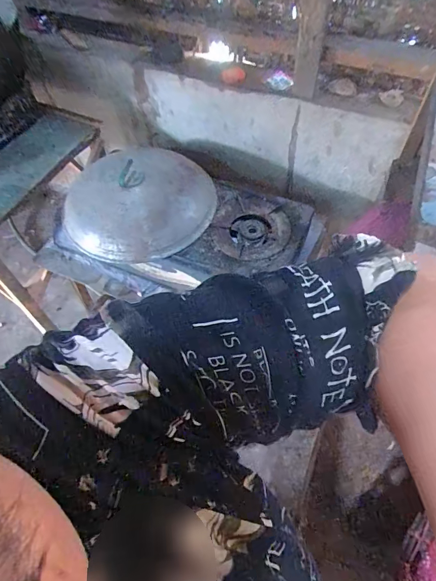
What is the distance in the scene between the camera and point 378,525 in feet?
1.833

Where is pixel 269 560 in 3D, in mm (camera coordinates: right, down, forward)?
(34, 176, 255)

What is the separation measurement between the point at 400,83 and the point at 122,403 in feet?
3.851

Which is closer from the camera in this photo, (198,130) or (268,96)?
(268,96)

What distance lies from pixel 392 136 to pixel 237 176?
1.775ft

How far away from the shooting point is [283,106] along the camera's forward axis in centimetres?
111.1

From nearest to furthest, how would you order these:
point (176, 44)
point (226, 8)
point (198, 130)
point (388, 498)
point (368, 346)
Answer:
1. point (368, 346)
2. point (388, 498)
3. point (226, 8)
4. point (176, 44)
5. point (198, 130)

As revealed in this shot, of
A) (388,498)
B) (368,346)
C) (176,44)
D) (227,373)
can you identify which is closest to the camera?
(227,373)

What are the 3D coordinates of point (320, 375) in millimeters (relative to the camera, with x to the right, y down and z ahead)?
(57, 48, 219)

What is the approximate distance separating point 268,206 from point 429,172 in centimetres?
59.4

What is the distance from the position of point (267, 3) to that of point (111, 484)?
1210 millimetres

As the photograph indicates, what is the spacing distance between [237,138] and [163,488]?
1245 millimetres

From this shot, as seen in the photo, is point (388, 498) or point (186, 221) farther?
point (186, 221)

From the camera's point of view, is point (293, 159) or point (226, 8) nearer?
point (226, 8)

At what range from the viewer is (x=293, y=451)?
616 millimetres

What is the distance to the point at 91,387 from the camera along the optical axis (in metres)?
0.185

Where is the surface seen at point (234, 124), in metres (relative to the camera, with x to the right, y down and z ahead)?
(0.054, -0.525, 1.235)

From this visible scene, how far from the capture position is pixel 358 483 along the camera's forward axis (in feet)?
1.944

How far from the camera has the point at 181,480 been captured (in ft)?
0.645

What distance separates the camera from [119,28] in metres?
1.137

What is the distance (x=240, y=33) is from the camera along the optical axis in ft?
3.528

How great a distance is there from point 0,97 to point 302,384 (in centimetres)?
134.7

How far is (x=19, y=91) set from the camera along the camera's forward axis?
46.45 inches
